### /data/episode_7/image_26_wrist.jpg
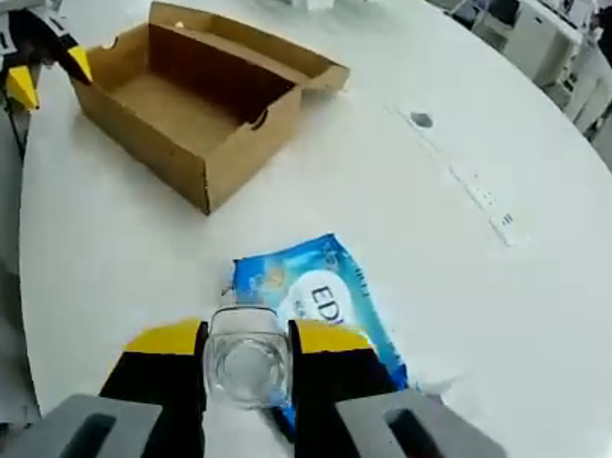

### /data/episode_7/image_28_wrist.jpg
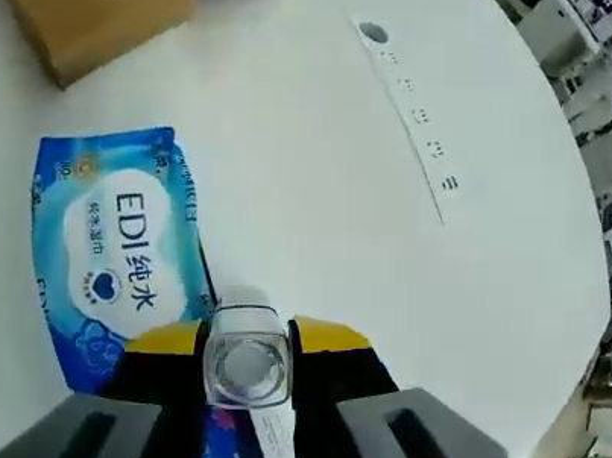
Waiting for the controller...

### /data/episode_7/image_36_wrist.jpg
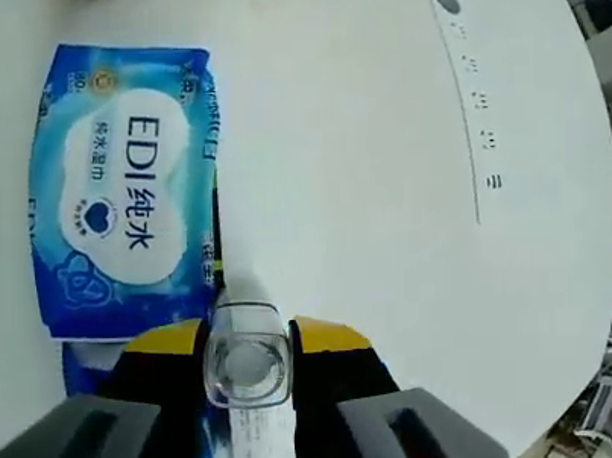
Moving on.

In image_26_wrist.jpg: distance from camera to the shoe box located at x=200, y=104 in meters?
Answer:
~0.41 m
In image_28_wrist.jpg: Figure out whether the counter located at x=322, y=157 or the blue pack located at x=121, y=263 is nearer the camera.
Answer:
The blue pack
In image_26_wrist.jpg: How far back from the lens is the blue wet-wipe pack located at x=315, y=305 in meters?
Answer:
~0.26 m
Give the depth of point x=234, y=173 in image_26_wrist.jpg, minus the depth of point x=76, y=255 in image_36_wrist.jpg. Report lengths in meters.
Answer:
0.18 m
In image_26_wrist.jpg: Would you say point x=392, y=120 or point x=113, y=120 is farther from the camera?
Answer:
Point x=392, y=120
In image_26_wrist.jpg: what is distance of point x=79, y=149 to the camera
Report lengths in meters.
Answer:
~0.34 m
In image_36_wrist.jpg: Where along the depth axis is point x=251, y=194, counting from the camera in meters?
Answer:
~0.21 m
